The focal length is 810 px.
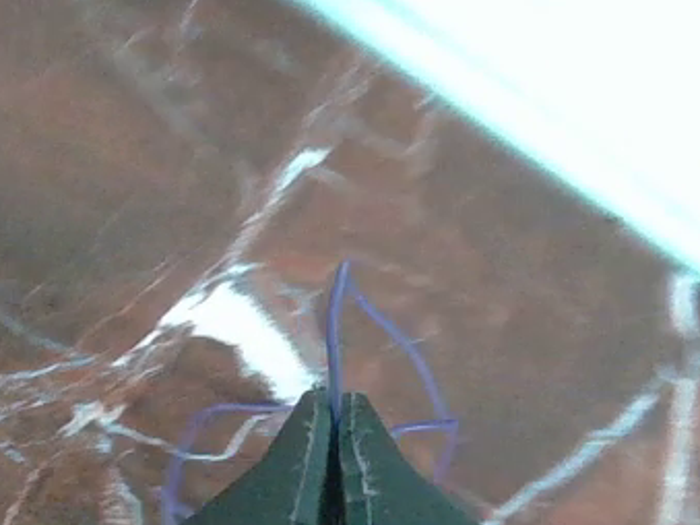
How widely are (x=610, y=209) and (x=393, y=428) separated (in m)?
0.14

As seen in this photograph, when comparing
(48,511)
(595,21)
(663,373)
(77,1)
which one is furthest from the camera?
(663,373)

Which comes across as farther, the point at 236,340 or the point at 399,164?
the point at 399,164

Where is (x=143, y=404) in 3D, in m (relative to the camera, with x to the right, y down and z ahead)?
(-0.066, 0.045, 0.256)

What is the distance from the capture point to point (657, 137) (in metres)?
0.34

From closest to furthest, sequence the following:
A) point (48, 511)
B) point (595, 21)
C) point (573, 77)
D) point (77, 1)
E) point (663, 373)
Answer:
1. point (48, 511)
2. point (77, 1)
3. point (595, 21)
4. point (573, 77)
5. point (663, 373)

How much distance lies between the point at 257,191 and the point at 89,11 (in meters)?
0.08

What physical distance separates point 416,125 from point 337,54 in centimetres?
4.0

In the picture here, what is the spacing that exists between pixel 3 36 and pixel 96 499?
0.487 feet

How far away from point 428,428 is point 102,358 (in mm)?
120

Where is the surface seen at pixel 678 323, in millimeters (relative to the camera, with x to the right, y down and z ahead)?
(145, 27, 357)

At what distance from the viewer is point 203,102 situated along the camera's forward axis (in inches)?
11.05

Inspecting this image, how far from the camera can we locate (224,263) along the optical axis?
275mm

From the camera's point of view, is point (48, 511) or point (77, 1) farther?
point (77, 1)

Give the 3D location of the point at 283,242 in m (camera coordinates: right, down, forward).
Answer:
(-0.023, -0.007, 0.285)

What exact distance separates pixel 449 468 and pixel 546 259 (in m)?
0.10

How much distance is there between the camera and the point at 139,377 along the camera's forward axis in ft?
0.84

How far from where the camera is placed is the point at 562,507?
12.46 inches

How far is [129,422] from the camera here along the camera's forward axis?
0.25m

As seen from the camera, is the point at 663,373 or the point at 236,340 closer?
the point at 236,340

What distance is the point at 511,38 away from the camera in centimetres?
32.3

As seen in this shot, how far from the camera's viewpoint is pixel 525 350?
32.1 centimetres

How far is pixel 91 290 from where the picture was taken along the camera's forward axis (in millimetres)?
255
